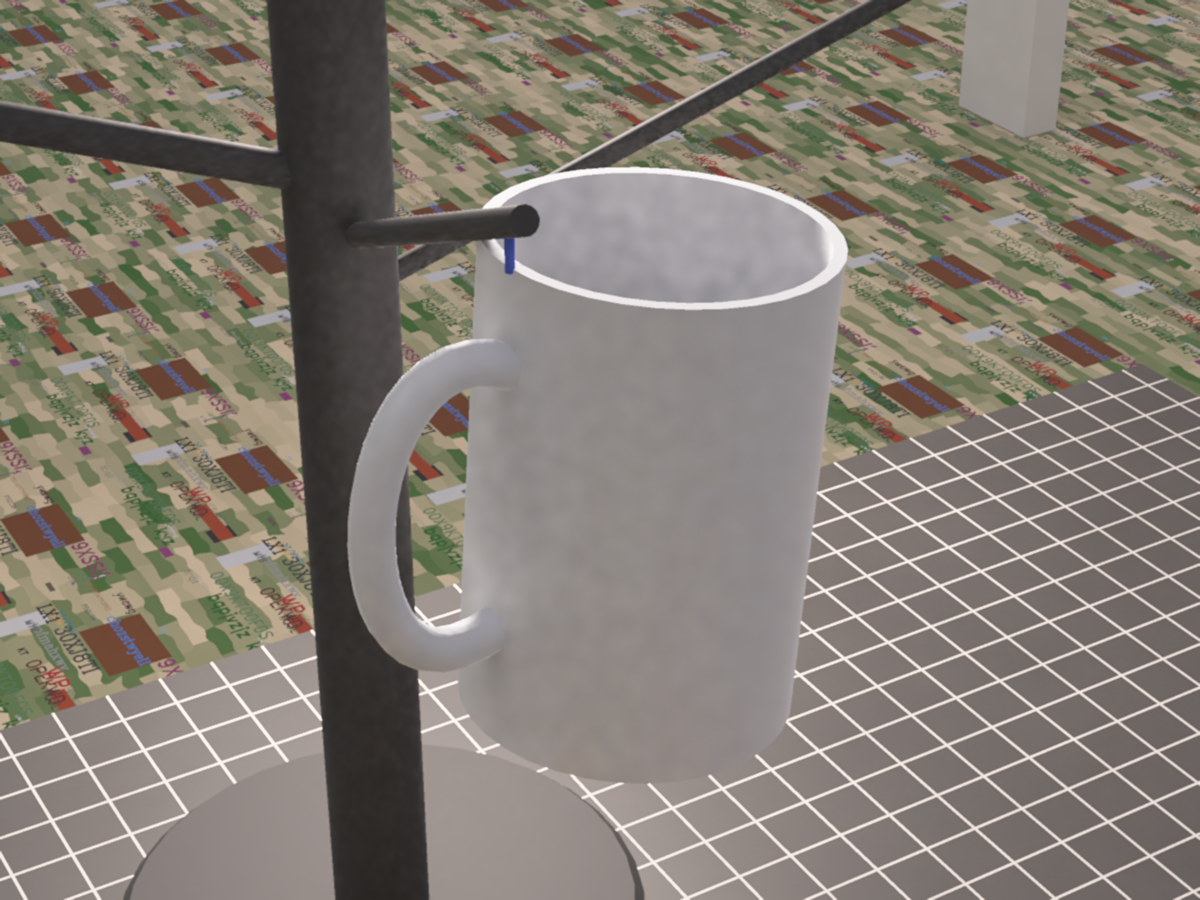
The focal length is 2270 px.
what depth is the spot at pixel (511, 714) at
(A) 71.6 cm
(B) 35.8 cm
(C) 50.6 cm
C
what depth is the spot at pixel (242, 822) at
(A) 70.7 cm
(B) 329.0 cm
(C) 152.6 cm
A
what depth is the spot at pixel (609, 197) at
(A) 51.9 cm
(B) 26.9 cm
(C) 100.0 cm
A
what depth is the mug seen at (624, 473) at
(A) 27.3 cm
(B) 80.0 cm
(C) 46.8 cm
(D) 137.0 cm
C
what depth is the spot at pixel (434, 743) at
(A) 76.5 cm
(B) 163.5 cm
A
